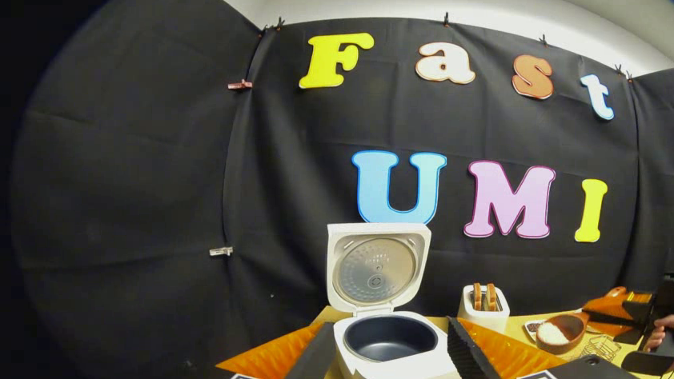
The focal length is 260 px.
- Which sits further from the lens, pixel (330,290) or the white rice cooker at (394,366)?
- pixel (330,290)
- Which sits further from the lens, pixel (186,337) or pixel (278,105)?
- pixel (278,105)
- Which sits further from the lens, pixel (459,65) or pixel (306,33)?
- pixel (306,33)
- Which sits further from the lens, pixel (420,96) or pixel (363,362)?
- pixel (420,96)
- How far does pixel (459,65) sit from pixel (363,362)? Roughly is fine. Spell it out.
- one hundred twelve centimetres
